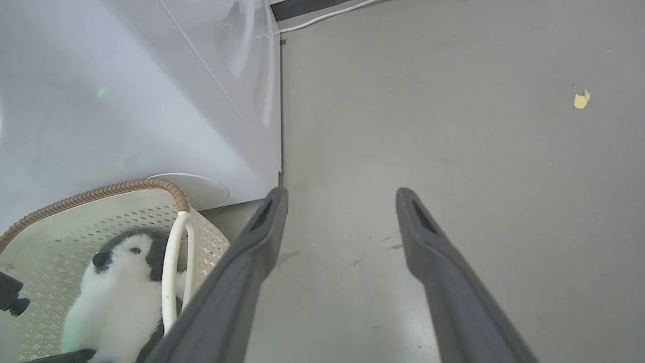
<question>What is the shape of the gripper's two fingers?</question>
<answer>Long and narrow, with rounded tips</answer>
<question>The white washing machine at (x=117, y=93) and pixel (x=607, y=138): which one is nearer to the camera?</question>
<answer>The white washing machine at (x=117, y=93)</answer>
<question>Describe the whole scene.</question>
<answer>A gripper with two dark grey fingers is held open above a plain grey floor. On the left, a woven basket holding a black and white plush toy sits beside a large white appliance. A small pale yellow scrap lies on the floor toward the upper right, and a white cord runs along the top.</answer>
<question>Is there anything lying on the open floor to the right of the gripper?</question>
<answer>Yes, a small pale yellow scrap is lying there.</answer>
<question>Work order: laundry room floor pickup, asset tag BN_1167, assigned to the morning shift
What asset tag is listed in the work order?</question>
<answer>BN_1167</answer>
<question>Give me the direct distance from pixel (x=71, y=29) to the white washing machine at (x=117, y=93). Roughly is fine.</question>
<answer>About 57 mm</answer>
